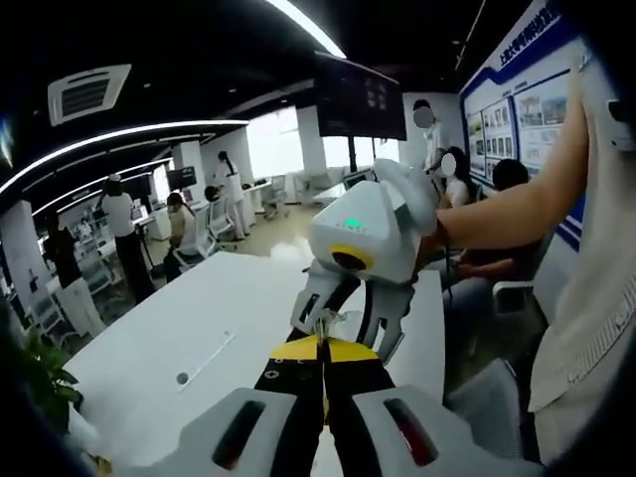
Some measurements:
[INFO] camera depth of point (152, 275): 2.73 meters
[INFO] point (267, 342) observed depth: 0.52 meters
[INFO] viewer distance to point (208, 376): 0.40 meters
